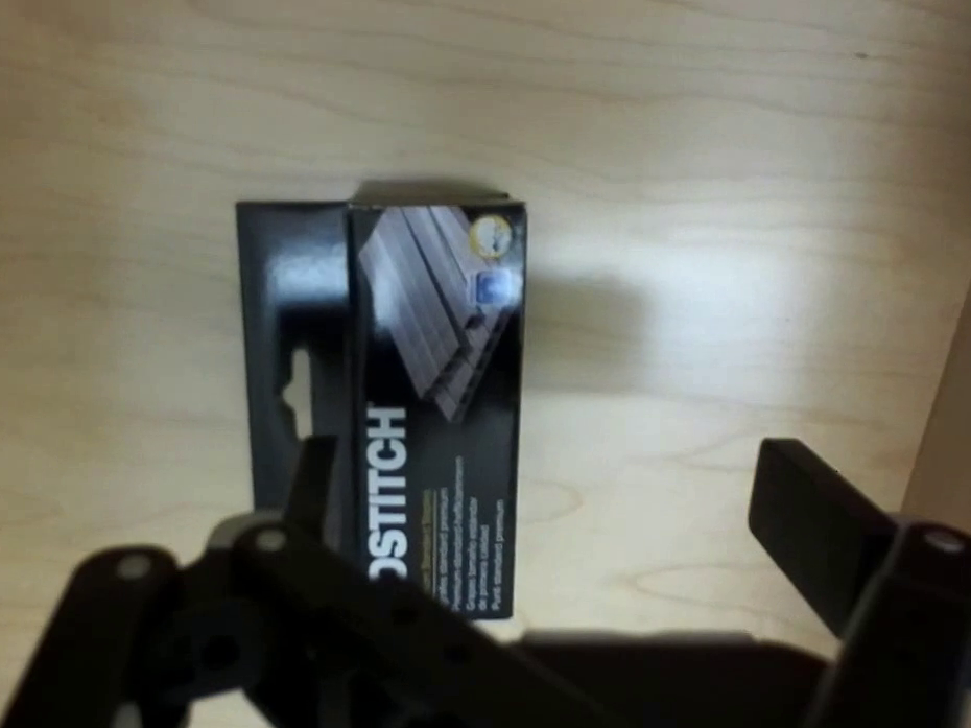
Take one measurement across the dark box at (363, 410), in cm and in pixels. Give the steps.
True size ~ 7.4 cm
Edge pixels: (250, 413), (517, 408)
Apparent size = sqrt((517 - 250)**2 + (413 - 408)**2) = 267 px
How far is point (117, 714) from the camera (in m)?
0.082
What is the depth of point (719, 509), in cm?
22.9
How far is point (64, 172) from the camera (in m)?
0.199
